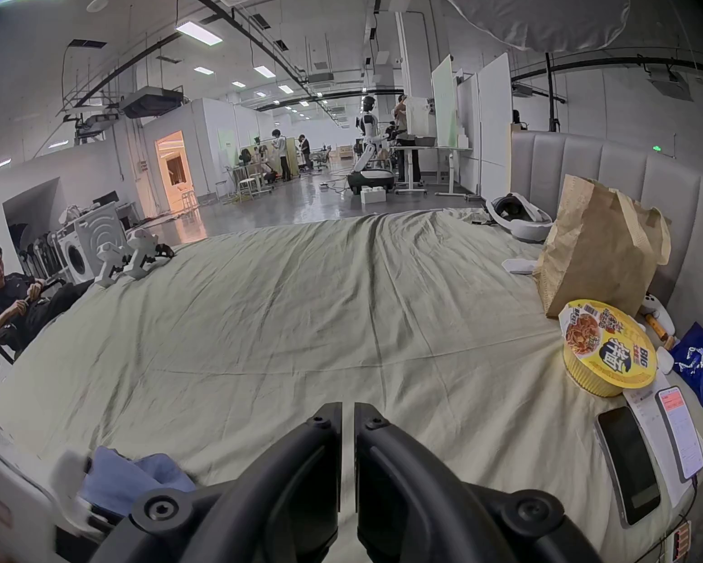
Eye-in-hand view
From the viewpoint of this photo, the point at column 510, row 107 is 180 cm away.
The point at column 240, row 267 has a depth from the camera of 68 cm.
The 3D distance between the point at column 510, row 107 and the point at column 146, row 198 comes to 798 cm.
